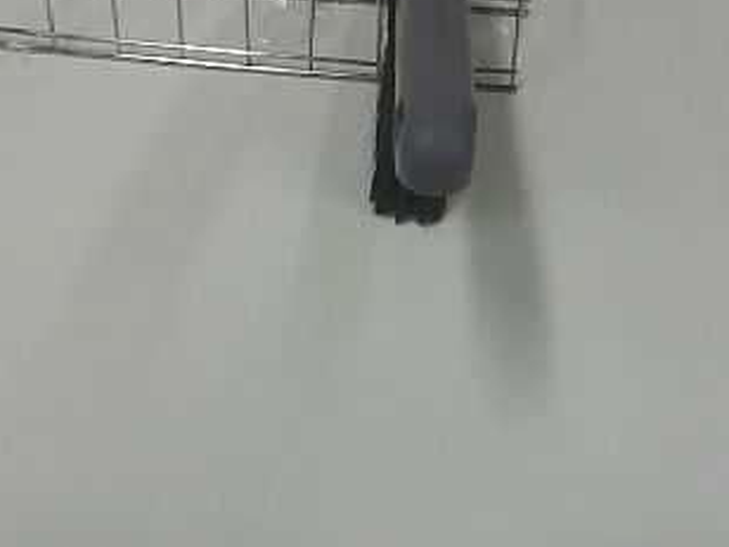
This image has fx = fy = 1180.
(1) Next: the spot at pixel (417, 451) or the spot at pixel (602, 278), which is closer to the camera?
Solution: The spot at pixel (417, 451).
(2) how far is the spot at pixel (259, 185) from the brush seen at (427, 24) in real life
No need to be exact.
Solution: Approximately 16 centimetres.
(3) Give me the depth of the brush seen at (427, 24). No need to be exact.
Solution: Approximately 44 centimetres.
(4) Distance from camera: which is greater, the spot at pixel (3, 84) or the spot at pixel (469, 299)?
Solution: The spot at pixel (3, 84).
(5) Judging from the image, how far is the spot at pixel (720, 432) from the spot at pixel (469, 299)? No need to be exact.
Solution: Approximately 12 centimetres.
(6) Distance from camera: which is greater, the spot at pixel (289, 467) or the spot at pixel (259, 185)?
Solution: The spot at pixel (259, 185).
